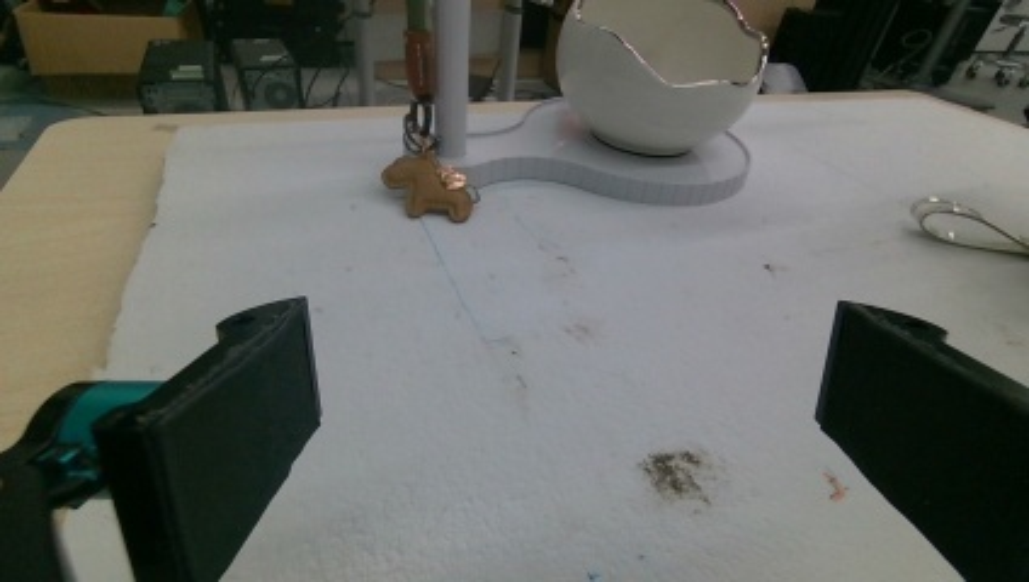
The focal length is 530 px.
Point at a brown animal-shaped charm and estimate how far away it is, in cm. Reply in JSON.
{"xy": [438, 187], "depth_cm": 29.9}
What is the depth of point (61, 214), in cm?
29.6
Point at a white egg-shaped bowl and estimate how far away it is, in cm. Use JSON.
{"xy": [622, 47], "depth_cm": 30.4}
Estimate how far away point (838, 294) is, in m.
0.274
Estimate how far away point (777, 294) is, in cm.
26.8
